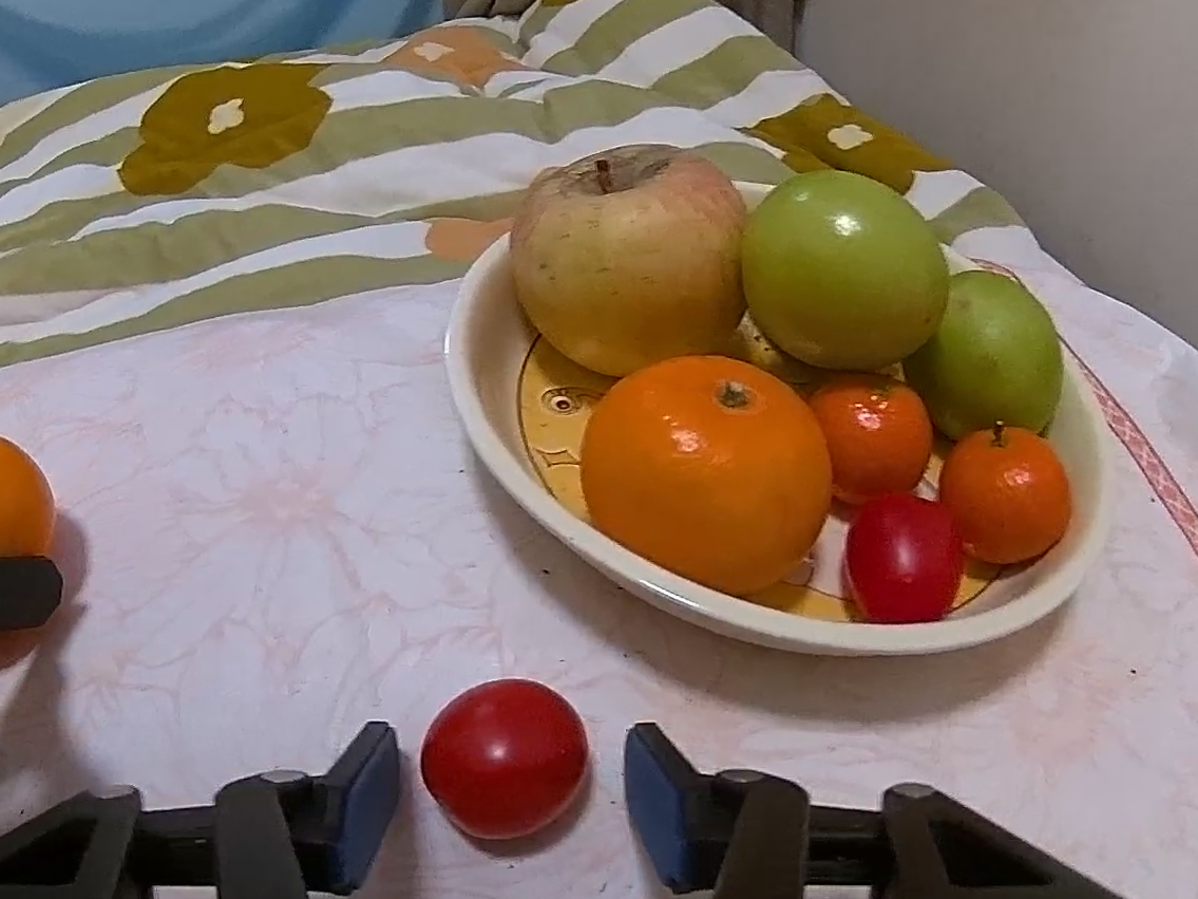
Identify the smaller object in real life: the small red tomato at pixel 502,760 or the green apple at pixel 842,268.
small red tomato
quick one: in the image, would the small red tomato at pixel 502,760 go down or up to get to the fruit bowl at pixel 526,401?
up
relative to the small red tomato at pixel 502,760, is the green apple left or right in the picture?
right
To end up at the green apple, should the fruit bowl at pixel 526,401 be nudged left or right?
right
